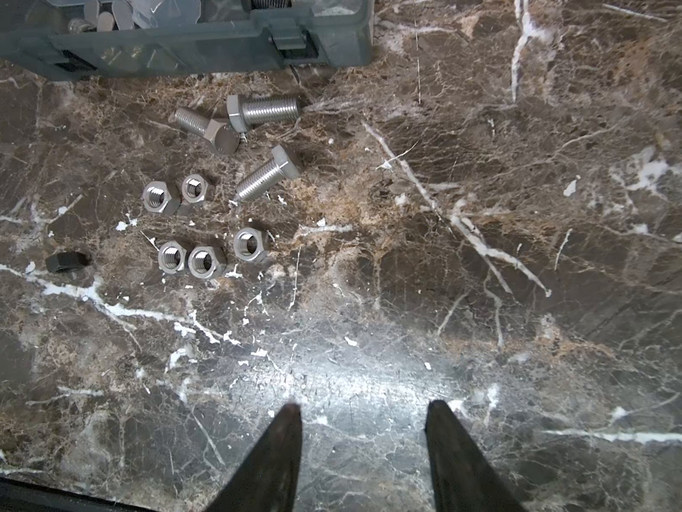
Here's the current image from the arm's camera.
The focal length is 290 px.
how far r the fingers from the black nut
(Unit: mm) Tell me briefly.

285 millimeters.

